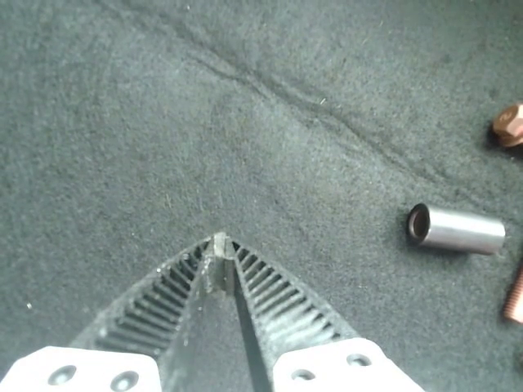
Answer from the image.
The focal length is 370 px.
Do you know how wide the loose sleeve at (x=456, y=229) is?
Best guess: 1.6 centimeters.
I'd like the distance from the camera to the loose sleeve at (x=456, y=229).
Its depth is about 14.8 centimeters.
